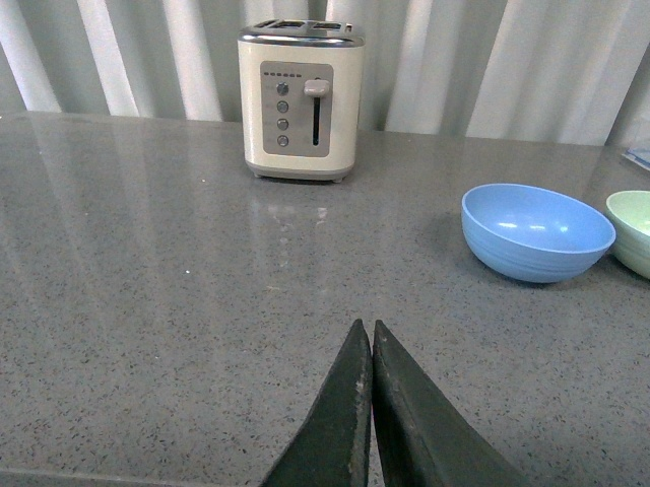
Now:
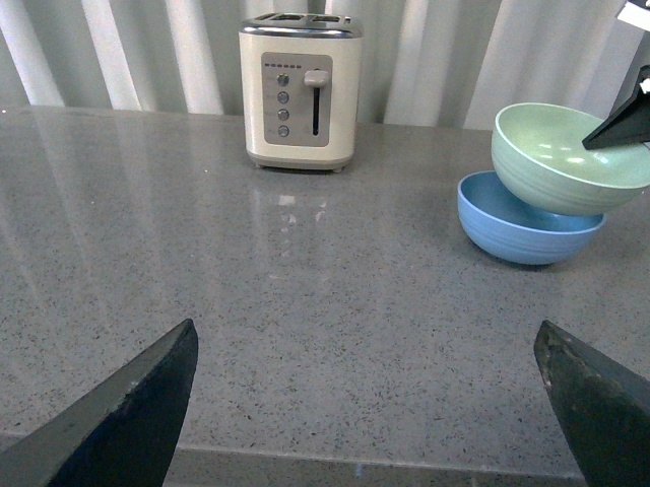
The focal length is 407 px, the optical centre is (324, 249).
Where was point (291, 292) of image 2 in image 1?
[290, 312]
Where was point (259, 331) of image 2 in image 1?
[256, 354]
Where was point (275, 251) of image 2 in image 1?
[273, 266]
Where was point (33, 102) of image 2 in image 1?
[29, 108]
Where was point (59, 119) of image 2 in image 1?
[56, 125]
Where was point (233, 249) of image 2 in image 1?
[229, 264]
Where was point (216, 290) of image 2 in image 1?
[212, 309]
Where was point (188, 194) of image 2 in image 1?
[185, 205]
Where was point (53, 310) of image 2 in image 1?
[41, 331]
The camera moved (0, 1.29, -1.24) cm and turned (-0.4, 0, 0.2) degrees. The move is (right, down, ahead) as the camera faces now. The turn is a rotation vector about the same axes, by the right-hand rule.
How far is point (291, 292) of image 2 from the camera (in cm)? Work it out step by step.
Match in image 1: (290, 312)
Lens distortion: small
Without the rotation = (290, 312) rotated by (0.4, 0, -0.2) degrees = (290, 309)
Parallax in y = 309 − 292 = 17 px
Pixels from centre = 309 − 249 = 60 px
Depth = (focal length × move down − pixels from centre × move ahead) ÷ parallax = (407 × 1.29 − 60 × (-1.24)) ÷ 17 = (525.03 − (-74.4)) ÷ 17 = 599.43 ÷ 17 = 35.3 cm
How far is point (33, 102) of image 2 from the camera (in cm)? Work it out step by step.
Match in image 1: (29, 108)
Lens distortion: small
Without the rotation = (29, 108) rotated by (0.4, 0, -0.2) degrees = (28, 106)
Parallax in x = 28 − 33 = -5 px, too small to triangulate
Depth by eye ≈ 81.3 cm
